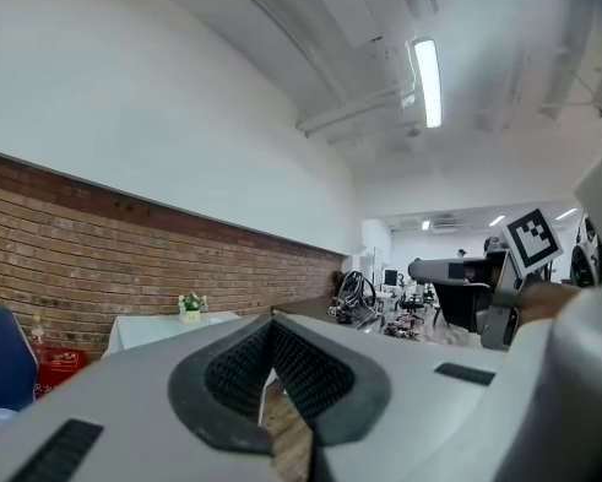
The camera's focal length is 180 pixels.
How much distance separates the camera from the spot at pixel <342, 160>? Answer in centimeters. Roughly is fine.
309
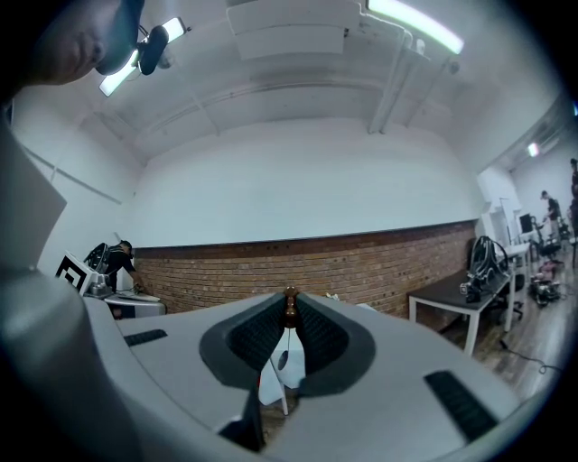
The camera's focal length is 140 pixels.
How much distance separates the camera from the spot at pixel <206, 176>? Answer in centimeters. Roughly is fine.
144
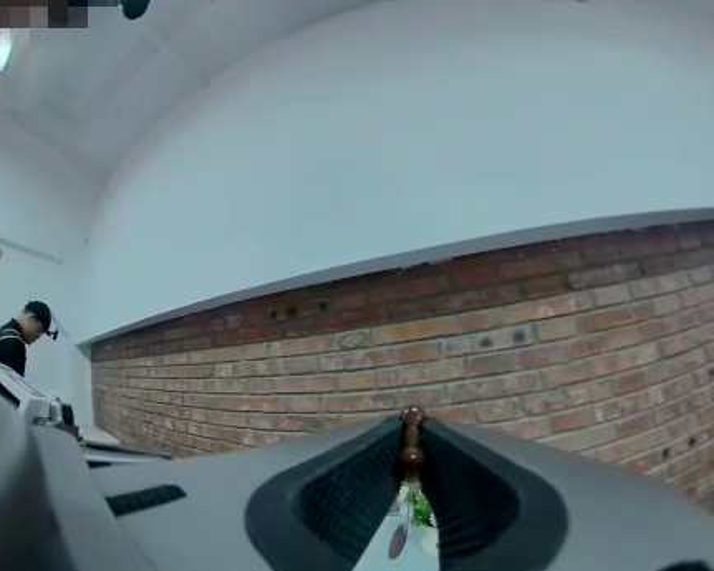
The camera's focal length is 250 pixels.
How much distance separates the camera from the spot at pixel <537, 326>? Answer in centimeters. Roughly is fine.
50
